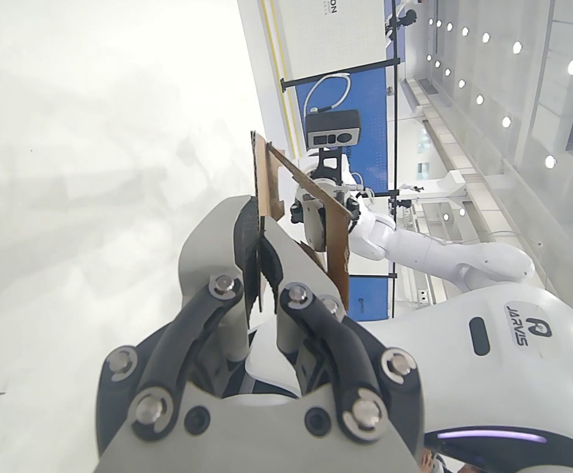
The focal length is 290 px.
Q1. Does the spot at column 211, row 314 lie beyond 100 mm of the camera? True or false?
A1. false

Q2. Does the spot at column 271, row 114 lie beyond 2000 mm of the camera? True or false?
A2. true

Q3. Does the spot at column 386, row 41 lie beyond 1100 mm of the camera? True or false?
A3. true

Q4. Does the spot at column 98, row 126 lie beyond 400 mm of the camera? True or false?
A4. false

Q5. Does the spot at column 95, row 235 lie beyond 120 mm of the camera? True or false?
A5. true

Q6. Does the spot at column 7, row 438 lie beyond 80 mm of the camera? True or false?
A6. true

